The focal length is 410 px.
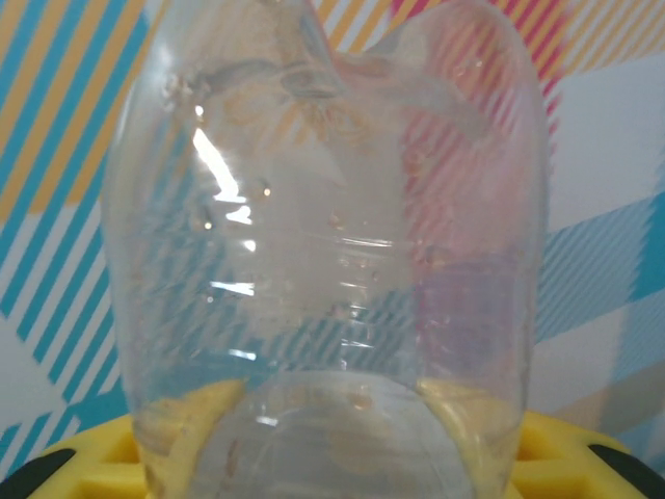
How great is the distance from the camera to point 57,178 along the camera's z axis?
0.466ft

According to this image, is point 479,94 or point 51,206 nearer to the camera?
point 51,206

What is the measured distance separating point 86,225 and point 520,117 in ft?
0.595

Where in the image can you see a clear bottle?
[323, 261]

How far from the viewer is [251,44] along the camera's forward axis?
147 millimetres

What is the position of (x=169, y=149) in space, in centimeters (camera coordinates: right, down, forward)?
(-5.4, -3.5, 14.0)

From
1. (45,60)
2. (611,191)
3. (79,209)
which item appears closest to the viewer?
(45,60)

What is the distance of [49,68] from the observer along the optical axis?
0.128 metres

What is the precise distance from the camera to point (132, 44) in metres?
0.133

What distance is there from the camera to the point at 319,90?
0.494 ft

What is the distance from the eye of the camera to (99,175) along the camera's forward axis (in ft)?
0.479

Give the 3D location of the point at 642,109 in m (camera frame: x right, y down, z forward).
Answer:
(0.170, -0.076, 0.218)

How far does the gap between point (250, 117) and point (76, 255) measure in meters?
0.085

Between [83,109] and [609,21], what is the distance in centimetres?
22.7

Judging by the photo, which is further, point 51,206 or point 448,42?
point 448,42

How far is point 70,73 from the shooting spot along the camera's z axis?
13.0 centimetres

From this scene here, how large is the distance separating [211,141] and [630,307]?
32.0 centimetres

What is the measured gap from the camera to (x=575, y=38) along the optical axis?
18.6 centimetres
